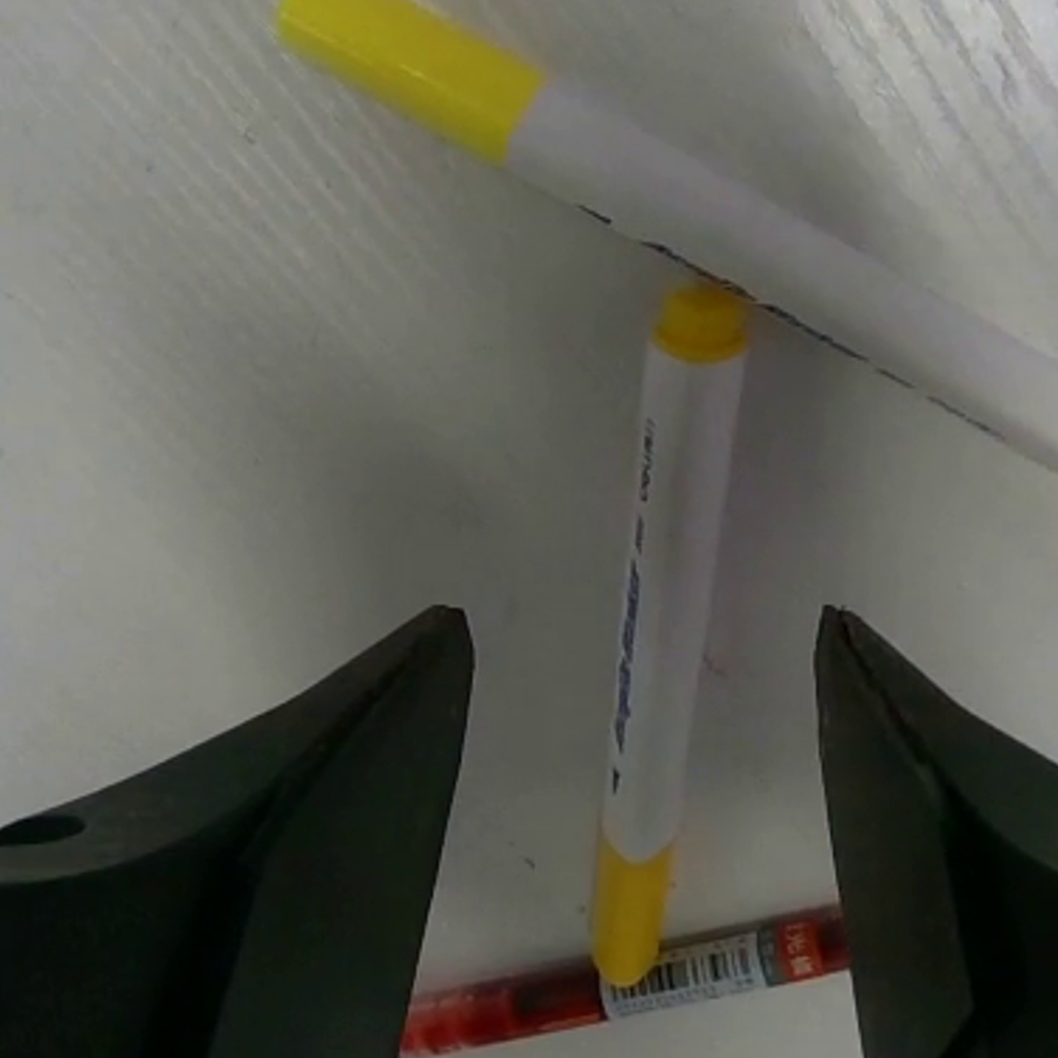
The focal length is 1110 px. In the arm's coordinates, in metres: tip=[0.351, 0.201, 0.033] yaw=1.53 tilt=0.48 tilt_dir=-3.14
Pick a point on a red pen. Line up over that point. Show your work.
Red pen: pixel (606, 983)
Spot straight below the gripper: (648, 573)
Offset right in the picture ≈ -0.008 m
Offset up in the picture ≈ -0.083 m
Picture right, in the arm's axes = (cos(yaw), sin(yaw)) = (cos(1.53), sin(1.53)) = (0.041, 0.999)
Picture up, in the arm's axes = (-sin(yaw), cos(yaw)) = (-0.999, 0.041)
Move = offset right * picture right + offset up * picture up = -0.008 * (0.041, 0.999) + (-0.083) * (-0.999, 0.041) = (0.083, -0.011) m
Goal = tip + move = (0.351, 0.201) + (0.083, -0.011) = (0.434, 0.190) m
Length of the move = sqrt(0.083^2 + (-0.011)^2) = 0.084 m
Lined up before the move (within 0.02 m)? 0.084 >= 0.02, so no
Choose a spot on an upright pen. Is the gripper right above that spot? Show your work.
Upright pen: pixel (662, 620)
Spot straight below the gripper: (648, 573)
Offset right in the picture ≈ 0.002 m
Offset up in the picture ≈ -0.008 m
Picture right, in the arm's axes = (cos(yaw), sin(yaw)) = (cos(1.53), sin(1.53)) = (0.041, 0.999)
Picture up, in the arm's axes = (-sin(yaw), cos(yaw)) = (-0.999, 0.041)
Move = offset right * picture right + offset up * picture up = 0.002 * (0.041, 0.999) + (-0.008) * (-0.999, 0.041) = (0.008, 0.002) m
Goal = tip + move = (0.351, 0.201) + (0.008, 0.002) = (0.359, 0.203) m
Length of the move = sqrt(0.008^2 + 0.002^2) = 0.008 m
Lined up (within 0.02 m)? 0.008 < 0.02, so yes
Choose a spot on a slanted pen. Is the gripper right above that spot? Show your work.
Slanted pen: pixel (693, 240)
Spot straight below the gripper: (648, 573)
Offset right in the picture ≈ 0.006 m
Offset up in the picture ≈ 0.050 m
Picture right, in the arm's axes = (cos(yaw), sin(yaw)) = (cos(1.53), sin(1.53)) = (0.041, 0.999)
Picture up, in the arm's axes = (-sin(yaw), cos(yaw)) = (-0.999, 0.041)
Move = offset right * picture right + offset up * picture up = 0.006 * (0.041, 0.999) + 0.050 * (-0.999, 0.041) = (-0.050, 0.008) m
Goal = tip + move = (0.351, 0.201) + (-0.050, 0.008) = (0.301, 0.209) m
Length of the move = sqrt((-0.050)^2 + 0.008^2) = 0.051 m
Lined up (within 0.02 m)? 0.051 >= 0.02, so no
